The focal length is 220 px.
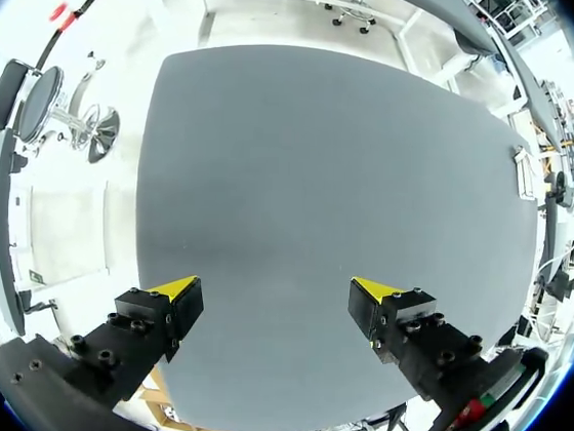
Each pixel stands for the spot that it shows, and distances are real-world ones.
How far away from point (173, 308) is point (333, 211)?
22.8 cm

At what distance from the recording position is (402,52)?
1148 mm

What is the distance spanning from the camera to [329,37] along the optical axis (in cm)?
108.1

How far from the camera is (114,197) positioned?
3.111 ft

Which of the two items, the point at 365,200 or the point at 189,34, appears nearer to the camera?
the point at 365,200

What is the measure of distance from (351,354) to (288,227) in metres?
0.226

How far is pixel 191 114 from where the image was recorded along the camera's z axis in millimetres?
251

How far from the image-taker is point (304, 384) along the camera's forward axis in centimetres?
26.9

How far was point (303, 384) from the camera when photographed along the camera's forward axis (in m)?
0.269

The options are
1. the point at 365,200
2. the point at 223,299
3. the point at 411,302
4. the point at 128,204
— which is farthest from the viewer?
the point at 128,204

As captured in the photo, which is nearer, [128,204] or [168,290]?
[168,290]

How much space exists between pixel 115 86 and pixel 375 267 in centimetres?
170.5

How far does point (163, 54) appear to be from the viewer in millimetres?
956

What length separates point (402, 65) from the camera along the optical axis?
115.0 cm

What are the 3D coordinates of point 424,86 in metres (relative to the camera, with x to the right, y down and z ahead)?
(0.272, -0.242, 0.302)

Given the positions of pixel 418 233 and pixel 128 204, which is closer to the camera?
pixel 418 233

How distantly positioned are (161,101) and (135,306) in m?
0.299

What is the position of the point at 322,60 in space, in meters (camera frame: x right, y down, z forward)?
(0.060, -0.243, 0.275)

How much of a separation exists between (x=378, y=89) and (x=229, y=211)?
0.298 meters

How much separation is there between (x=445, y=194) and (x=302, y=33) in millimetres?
1395

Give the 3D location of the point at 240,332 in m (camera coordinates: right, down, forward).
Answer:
(-0.061, 0.159, 0.258)

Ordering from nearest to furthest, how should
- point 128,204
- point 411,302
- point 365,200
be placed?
point 411,302
point 365,200
point 128,204

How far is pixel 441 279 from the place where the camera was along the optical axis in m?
0.299
